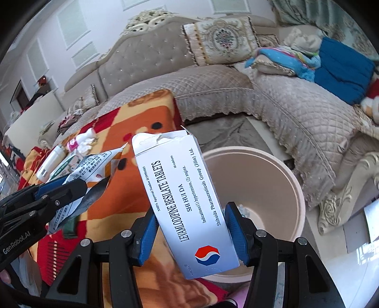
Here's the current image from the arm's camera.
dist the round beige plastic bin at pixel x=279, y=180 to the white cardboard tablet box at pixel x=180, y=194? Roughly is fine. Approximately 25 centimetres.
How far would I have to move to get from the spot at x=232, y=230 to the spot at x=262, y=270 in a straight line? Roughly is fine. Approximately 5 centimetres.
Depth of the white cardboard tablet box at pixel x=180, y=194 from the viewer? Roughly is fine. Approximately 10 centimetres.
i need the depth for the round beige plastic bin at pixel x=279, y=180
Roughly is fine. Approximately 26 centimetres.
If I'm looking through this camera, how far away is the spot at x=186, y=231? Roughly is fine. Approximately 10 centimetres.
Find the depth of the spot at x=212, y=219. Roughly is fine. Approximately 9 centimetres.
